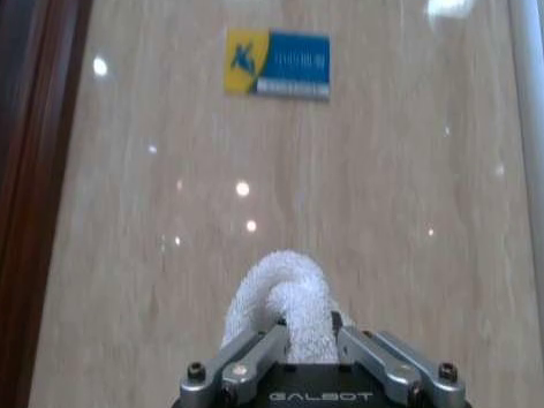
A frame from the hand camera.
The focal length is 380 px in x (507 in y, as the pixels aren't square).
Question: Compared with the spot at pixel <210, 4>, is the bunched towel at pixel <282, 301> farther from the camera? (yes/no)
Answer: No

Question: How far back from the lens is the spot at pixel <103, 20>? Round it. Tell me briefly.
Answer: 18 inches or so.

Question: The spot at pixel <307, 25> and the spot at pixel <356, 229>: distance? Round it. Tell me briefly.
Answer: Around 8 inches.

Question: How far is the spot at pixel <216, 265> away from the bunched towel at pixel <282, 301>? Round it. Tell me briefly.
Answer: roughly 9 inches

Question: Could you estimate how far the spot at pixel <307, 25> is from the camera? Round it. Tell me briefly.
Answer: Maybe 18 inches.

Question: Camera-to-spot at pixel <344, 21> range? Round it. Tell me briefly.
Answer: Looks like 18 inches.

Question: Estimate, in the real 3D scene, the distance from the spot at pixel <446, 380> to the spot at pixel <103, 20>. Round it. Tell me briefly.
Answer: ~19 inches

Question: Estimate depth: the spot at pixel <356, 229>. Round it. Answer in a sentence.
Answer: I'd say 16 inches.

